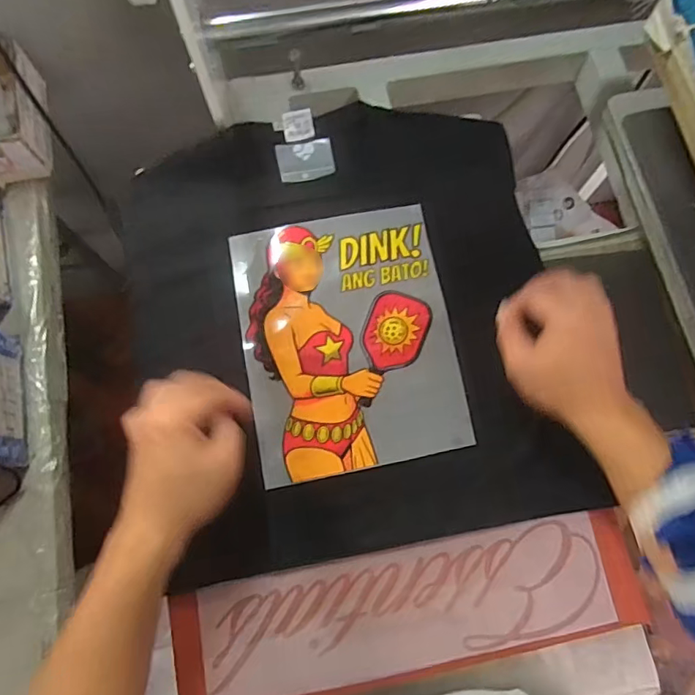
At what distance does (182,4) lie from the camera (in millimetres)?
422

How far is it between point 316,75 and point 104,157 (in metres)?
0.398

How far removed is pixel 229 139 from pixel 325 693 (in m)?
0.541

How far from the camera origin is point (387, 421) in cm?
46.8

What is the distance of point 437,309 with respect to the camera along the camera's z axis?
1.625 feet

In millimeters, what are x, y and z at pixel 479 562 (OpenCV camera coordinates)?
(115, 187, 441)

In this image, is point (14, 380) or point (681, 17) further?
point (14, 380)

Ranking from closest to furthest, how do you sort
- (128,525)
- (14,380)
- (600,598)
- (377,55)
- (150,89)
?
(128,525) → (600,598) → (14,380) → (377,55) → (150,89)

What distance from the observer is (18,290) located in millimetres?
648

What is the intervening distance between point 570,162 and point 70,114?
0.981 m

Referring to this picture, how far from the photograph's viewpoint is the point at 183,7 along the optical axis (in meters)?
0.424

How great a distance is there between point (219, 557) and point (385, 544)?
0.476 feet

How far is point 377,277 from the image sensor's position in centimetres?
50.7

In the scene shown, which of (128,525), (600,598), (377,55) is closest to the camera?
(128,525)

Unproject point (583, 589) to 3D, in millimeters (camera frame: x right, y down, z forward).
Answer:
(202, 207, 432)

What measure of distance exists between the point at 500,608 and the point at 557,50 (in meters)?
0.780

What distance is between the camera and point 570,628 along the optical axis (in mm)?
425

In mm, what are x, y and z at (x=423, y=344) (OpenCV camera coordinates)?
(73, -2, 487)

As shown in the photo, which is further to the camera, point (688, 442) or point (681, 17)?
point (681, 17)

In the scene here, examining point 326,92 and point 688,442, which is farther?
point 326,92

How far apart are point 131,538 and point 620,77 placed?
84.1cm

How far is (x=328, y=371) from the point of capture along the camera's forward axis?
0.481 metres

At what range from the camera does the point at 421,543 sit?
0.447 metres
